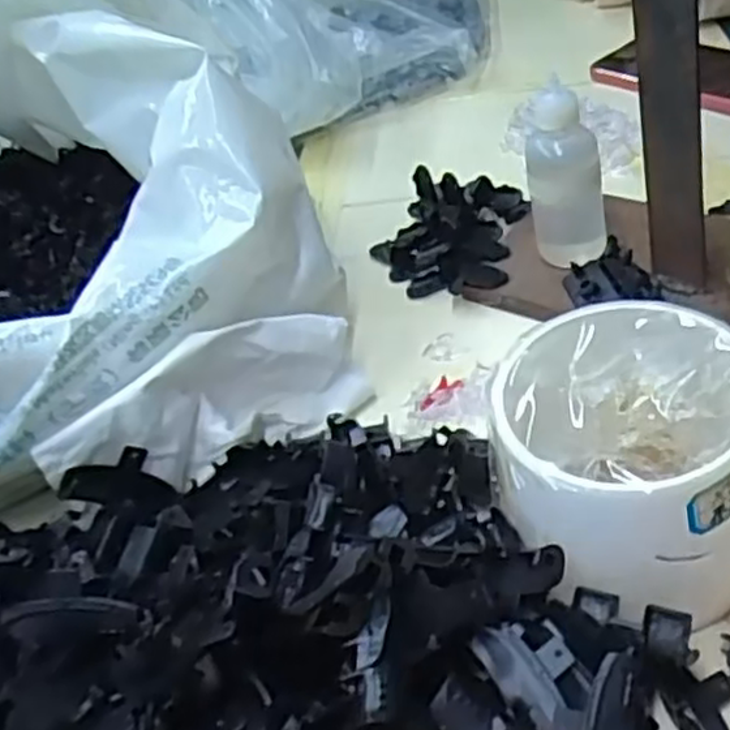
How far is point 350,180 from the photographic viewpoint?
553 mm

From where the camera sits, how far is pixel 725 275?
38.5cm

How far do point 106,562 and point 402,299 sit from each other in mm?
185

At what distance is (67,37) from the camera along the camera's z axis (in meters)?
0.400

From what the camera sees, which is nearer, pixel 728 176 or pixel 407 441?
pixel 407 441

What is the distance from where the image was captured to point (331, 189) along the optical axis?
0.547 m

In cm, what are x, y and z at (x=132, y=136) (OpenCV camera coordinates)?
(-10.2, -10.6, 41.4)

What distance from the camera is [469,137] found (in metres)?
0.573

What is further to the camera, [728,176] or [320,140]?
[320,140]

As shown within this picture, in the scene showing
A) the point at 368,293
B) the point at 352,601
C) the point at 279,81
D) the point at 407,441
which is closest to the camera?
the point at 352,601

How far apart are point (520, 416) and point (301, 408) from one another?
139mm

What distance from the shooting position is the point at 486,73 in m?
0.640

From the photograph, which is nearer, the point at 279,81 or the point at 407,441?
the point at 407,441

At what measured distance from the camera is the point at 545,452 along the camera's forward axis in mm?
253

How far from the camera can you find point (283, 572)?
11.82 inches

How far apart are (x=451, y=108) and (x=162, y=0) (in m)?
0.243

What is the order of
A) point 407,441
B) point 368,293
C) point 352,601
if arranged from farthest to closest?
point 368,293
point 407,441
point 352,601

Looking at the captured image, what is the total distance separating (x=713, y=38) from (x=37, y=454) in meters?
0.570

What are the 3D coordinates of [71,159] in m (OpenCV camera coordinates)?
(-0.157, -0.117, 0.513)

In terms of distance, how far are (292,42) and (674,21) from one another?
30.1 centimetres

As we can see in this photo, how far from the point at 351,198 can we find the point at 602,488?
1.106 feet

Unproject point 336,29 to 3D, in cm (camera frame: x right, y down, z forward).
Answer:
(-1.8, -24.0, 60.9)

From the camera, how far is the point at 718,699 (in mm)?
255
